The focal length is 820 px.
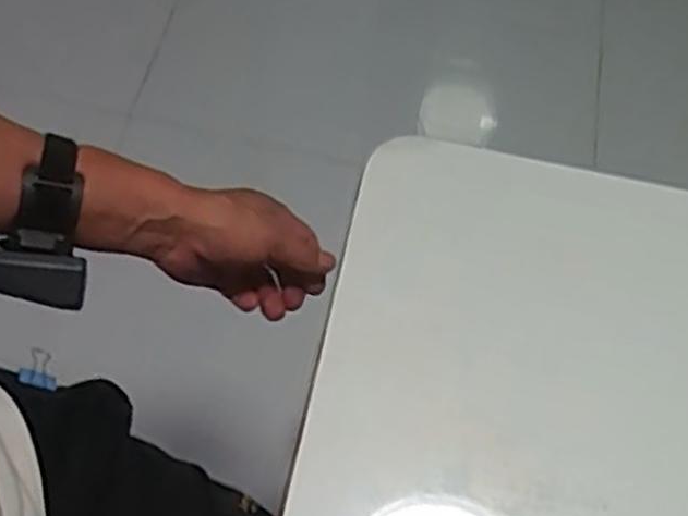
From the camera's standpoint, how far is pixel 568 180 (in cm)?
43.8

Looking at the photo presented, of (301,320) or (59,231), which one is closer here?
(59,231)

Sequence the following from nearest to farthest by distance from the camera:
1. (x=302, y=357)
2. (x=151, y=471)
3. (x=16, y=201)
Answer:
(x=16, y=201) → (x=151, y=471) → (x=302, y=357)

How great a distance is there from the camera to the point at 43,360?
0.59m

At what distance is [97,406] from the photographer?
578 millimetres

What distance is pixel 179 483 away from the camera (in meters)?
0.55

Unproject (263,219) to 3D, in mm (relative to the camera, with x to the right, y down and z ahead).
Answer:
(-56, -27, 565)

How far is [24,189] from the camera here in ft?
1.65

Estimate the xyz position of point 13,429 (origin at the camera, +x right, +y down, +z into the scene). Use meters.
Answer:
(-0.202, 0.105, 0.503)

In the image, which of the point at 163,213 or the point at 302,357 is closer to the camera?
the point at 163,213

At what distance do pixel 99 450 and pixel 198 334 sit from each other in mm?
116

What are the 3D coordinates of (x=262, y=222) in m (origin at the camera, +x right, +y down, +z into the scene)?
(-0.056, -0.024, 0.562)

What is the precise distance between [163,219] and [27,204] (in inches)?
3.28

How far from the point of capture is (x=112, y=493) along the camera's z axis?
1.808ft

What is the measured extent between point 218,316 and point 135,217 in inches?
5.25

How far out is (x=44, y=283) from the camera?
20.33 inches

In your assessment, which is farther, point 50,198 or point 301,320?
point 301,320

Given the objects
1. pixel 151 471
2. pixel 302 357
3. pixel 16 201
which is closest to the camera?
pixel 16 201

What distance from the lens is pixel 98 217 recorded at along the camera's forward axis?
53.1 centimetres

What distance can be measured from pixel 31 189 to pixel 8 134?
0.04 meters

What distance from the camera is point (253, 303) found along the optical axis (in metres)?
0.61

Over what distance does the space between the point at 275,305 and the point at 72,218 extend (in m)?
0.16
